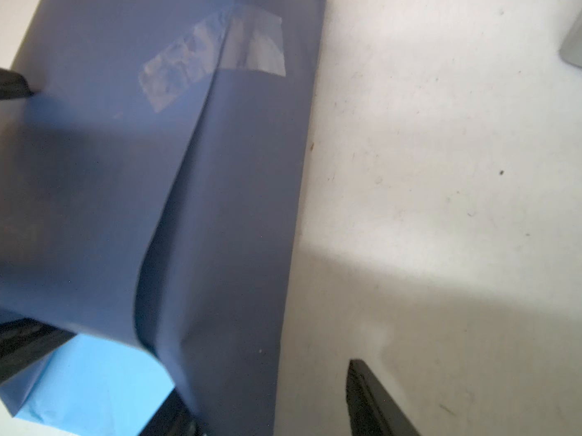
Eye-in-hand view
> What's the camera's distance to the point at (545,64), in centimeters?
Close to 12.1cm.
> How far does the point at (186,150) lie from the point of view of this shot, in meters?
0.080m, roughly.
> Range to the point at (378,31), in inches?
Estimated at 6.0in.
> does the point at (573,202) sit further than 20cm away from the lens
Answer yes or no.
No.
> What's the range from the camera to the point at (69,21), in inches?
It's roughly 5.0in from the lens.
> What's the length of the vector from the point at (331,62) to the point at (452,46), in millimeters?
Best guess: 58mm.
